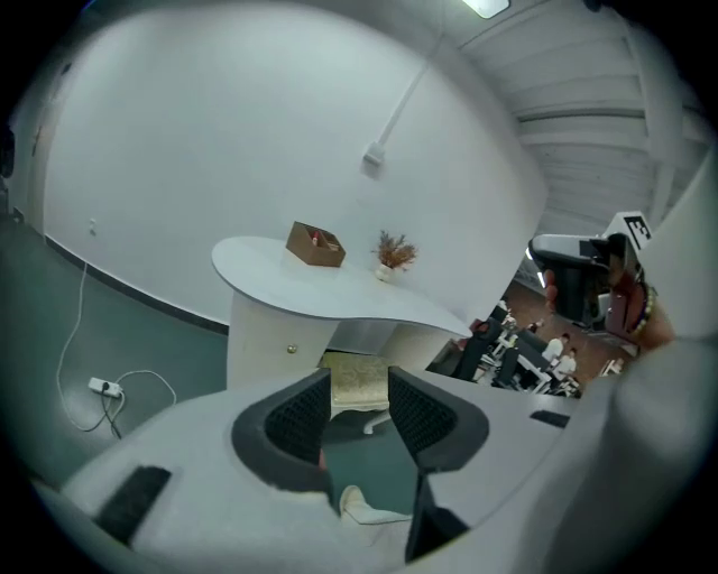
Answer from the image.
### Which is nearer in depth, the spot at x=261, y=269 or the spot at x=390, y=276?
the spot at x=261, y=269

### In this picture, how far from the camera is the spot near x=264, y=342, in centimetres?
41.2 cm

### distance the spot near x=264, y=342 and the spot at x=439, y=287
I need it in centimetres.
124.1 cm

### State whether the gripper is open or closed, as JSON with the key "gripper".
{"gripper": "open"}

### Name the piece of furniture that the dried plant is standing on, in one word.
Desk

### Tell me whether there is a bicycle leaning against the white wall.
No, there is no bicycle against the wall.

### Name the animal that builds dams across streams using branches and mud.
The beaver

